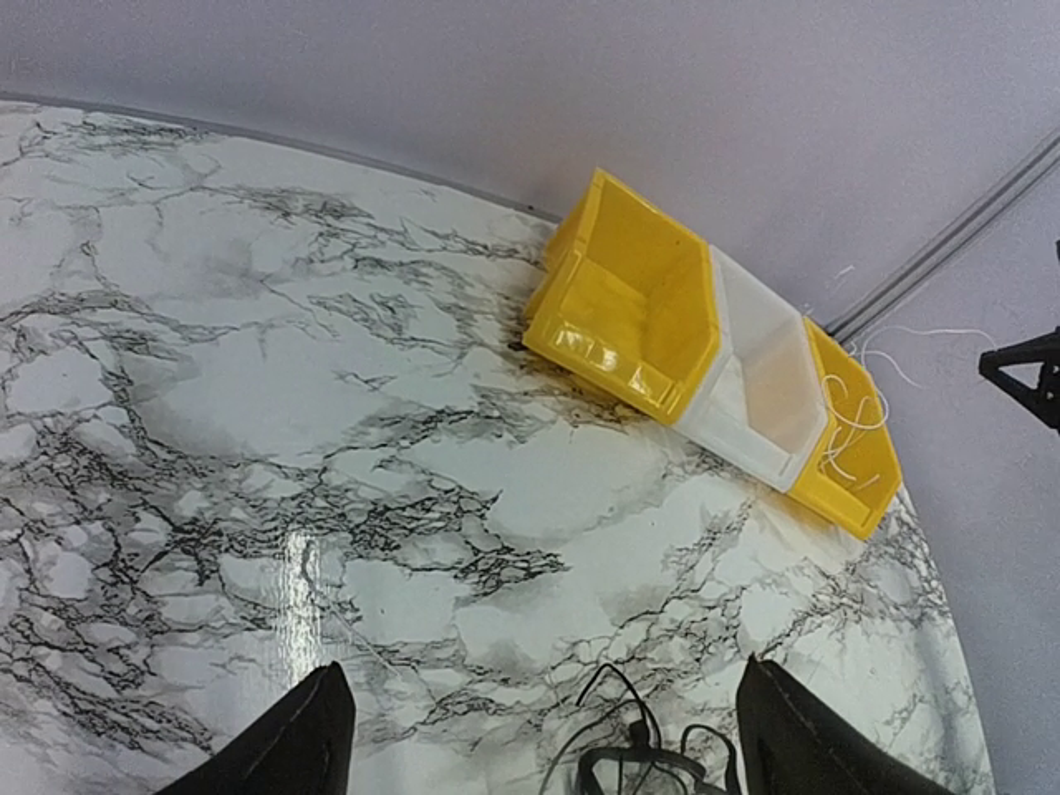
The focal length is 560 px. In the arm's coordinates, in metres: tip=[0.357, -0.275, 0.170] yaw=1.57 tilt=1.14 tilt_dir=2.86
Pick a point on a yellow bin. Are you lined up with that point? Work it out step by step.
Yellow bin: at (623, 313)
Spot straight below the gripper: (355, 727)
Error right in the image ≈ 0.174 m
Error up in the image ≈ 0.327 m
Image right, in the arm's axes = (cos(yaw), sin(yaw)) = (cos(1.57), sin(1.57)) = (0.001, 1.000)
Image up, in the arm's axes = (-sin(yaw), cos(yaw)) = (-1.000, 0.001)
Move = error right × image right + error up × image up = 0.174 × (0.001, 1.000) + 0.327 × (-1.000, 0.001) = (-0.327, 0.174) m
New position = tip + move = (0.357, -0.275) + (-0.327, 0.174) = (0.030, -0.101) m
Distance to move = √((-0.327)² + 0.174²) = 0.370 m
Lined up (within 0.02 m)? 0.370 ≥ 0.02, so no
